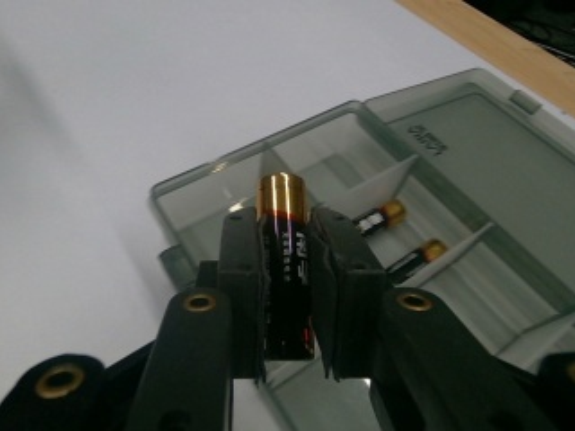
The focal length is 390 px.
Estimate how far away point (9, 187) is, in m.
0.23
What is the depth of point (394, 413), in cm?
6.2
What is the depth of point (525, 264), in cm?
17.4
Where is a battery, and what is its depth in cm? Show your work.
Pixel: (281, 202)
Opposite edges: (280, 173), (289, 359)
Apparent span = sqrt((289 - 280)^2 + (359 - 173)^2) = 186 px
Physical span ≈ 4.3 cm
Depth = focal length * physical span / apparent span = 390 * 4.3 / 186 = 9.0 cm
